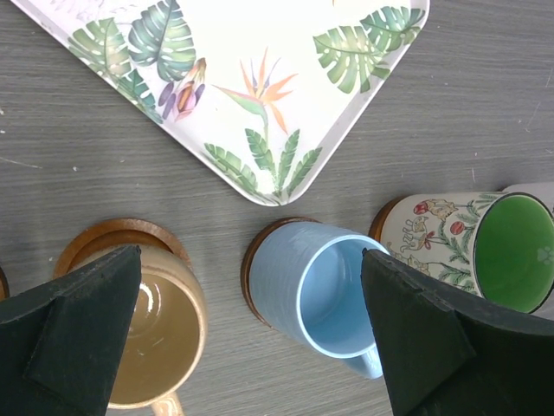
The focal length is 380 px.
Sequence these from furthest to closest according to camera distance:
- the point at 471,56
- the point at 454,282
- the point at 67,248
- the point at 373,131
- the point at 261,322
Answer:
the point at 471,56 → the point at 373,131 → the point at 261,322 → the point at 454,282 → the point at 67,248

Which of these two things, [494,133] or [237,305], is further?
[494,133]

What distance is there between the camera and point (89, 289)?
3.96 inches

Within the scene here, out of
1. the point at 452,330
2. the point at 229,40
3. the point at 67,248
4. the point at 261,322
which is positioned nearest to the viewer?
the point at 452,330

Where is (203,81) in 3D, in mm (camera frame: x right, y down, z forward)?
(-64, -109, 321)

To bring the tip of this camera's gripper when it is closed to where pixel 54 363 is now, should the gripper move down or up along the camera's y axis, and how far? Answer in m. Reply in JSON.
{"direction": "down", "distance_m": 0.017}

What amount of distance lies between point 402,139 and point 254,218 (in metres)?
0.189

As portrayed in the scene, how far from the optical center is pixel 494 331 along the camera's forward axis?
0.226 feet

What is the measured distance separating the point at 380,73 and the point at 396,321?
0.326 m

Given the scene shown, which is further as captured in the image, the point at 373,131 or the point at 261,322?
the point at 373,131

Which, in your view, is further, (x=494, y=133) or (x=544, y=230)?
(x=494, y=133)

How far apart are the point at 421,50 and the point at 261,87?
203 mm

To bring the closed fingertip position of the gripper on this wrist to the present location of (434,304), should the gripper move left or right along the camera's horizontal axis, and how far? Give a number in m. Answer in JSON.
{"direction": "right", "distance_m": 0.048}

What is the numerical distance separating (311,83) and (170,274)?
23.3 centimetres

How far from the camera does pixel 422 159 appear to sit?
0.425 meters

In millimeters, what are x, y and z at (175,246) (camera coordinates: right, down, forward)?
(-86, 32, 309)

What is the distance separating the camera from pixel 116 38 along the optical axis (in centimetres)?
29.2

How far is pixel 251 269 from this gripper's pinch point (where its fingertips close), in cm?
18.6

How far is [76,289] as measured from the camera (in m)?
0.094

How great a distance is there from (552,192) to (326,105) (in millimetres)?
253

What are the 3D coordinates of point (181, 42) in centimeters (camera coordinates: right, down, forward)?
(-8.1, -14.0, 31.2)

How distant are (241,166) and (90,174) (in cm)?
12.6

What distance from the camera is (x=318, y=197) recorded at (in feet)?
1.227

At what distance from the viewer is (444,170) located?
43.8 cm

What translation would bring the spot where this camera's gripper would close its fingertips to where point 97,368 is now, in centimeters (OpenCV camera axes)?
(-4.2, 2.8, -4.3)

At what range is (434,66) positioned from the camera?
431mm

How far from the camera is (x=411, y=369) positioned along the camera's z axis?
0.103 metres
